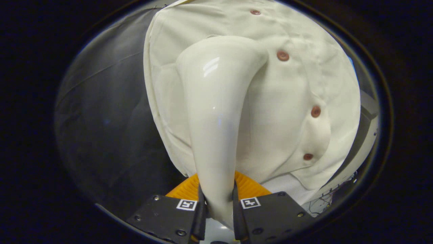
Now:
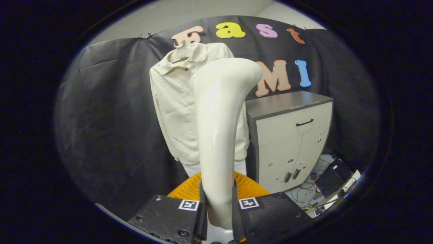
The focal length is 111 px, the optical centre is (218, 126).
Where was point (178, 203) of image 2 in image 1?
on the gripper
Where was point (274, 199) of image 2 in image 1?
on the gripper
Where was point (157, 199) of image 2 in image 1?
on the gripper
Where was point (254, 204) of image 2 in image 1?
on the gripper
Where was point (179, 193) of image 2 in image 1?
on the gripper
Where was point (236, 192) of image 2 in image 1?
on the gripper
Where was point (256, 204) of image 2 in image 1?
on the gripper
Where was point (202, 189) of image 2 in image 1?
on the gripper
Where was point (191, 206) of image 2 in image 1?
on the gripper
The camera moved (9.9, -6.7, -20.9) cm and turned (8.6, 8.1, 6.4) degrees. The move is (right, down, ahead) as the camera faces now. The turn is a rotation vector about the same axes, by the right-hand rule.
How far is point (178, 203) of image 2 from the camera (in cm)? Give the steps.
Same point in image 1: it moves with the camera, so can't triangulate
Depth ~ 6.0 cm
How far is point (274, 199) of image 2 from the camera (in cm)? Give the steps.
Same point in image 1: it moves with the camera, so can't triangulate
Depth ~ 5.8 cm
